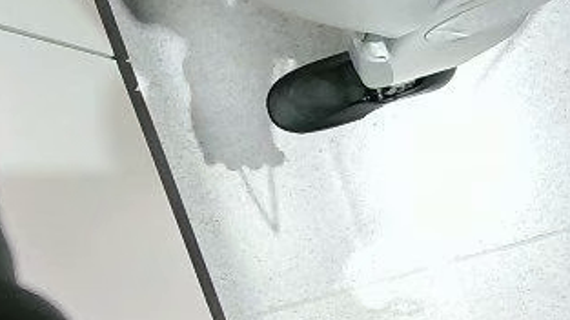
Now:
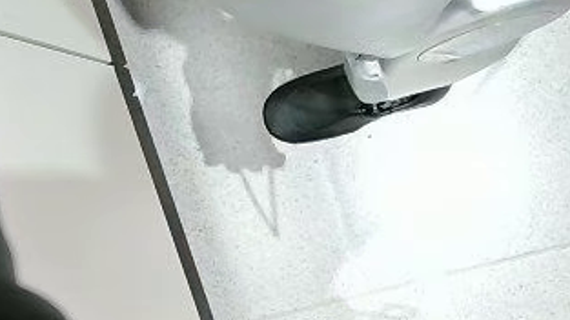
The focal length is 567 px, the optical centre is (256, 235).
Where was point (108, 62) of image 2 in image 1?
[110, 56]
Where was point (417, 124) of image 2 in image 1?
[424, 109]
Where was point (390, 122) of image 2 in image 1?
[396, 109]
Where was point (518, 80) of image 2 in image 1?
[523, 63]
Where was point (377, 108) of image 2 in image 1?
[382, 94]
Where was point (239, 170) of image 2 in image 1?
[243, 163]
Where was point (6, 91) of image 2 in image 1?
[10, 87]
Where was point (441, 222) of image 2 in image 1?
[449, 209]
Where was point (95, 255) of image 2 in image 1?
[104, 249]
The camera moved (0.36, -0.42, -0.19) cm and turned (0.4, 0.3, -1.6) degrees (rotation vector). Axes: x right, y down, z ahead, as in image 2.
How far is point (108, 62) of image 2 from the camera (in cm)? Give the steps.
Same point in image 1: (110, 56)
Lens distortion: small
Corrected for the turn = (110, 56) rotated by (-0.4, -0.3, 1.6) degrees = (112, 56)
Parallax in y = 56 - 62 = -6 px, too small to triangulate
Estimated depth ≈ 47.2 cm
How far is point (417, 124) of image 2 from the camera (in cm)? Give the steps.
Same point in image 1: (424, 109)
Lens distortion: small
Corrected for the turn = (424, 109) rotated by (-0.4, -0.3, 1.6) degrees = (424, 118)
Parallax in x = 424 - 417 = 7 px, too small to triangulate
Estimated depth ≈ 52.4 cm
